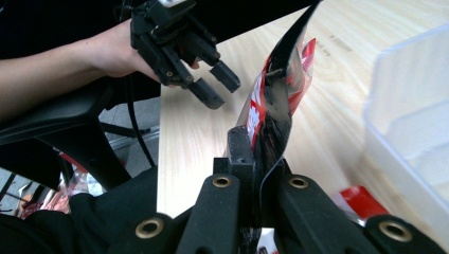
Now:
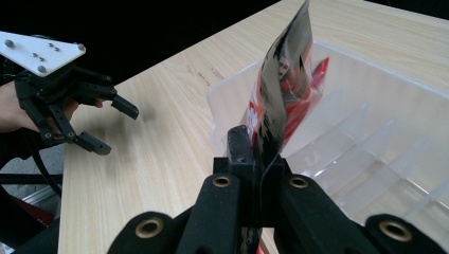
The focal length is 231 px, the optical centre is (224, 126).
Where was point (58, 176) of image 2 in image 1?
[131, 130]
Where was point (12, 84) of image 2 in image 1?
[131, 27]
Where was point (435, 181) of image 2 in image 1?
out of view
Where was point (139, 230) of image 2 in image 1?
on the gripper
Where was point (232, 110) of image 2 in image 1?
[394, 85]
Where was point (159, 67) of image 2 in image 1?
[261, 30]
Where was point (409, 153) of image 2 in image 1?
out of view
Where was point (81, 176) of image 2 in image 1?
[178, 134]
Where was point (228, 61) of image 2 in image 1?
[353, 29]
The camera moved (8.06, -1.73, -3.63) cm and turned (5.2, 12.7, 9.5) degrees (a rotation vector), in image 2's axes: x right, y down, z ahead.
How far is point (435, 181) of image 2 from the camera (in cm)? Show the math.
In image 1: out of view, so can't triangulate
Estimated depth ≈ 19.0 cm
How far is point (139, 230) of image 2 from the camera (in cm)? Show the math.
In image 1: it moves with the camera, so can't triangulate
Estimated depth ≈ 5.4 cm
